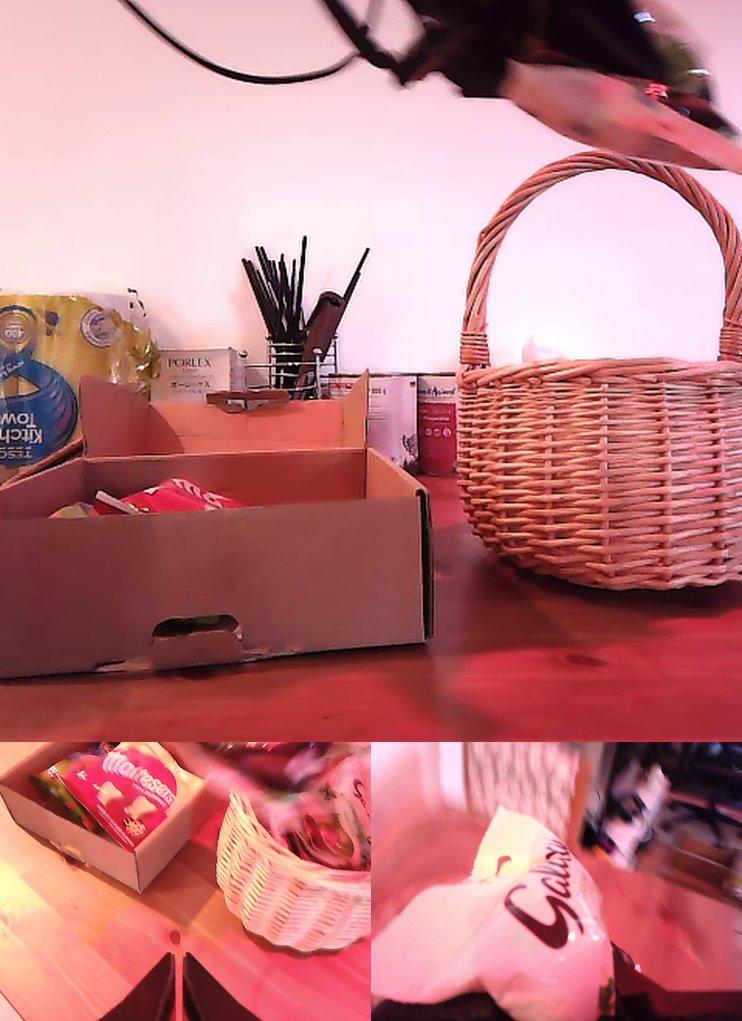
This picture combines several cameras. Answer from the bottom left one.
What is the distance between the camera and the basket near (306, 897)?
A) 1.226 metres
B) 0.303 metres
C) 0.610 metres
B
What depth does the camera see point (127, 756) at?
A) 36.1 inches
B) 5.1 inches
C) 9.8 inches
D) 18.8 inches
D
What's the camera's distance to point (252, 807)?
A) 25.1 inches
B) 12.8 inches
B
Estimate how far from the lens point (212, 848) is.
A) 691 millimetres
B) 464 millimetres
B
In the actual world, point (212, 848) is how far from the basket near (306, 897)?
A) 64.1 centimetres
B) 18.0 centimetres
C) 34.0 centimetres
B
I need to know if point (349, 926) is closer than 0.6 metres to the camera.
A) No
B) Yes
B
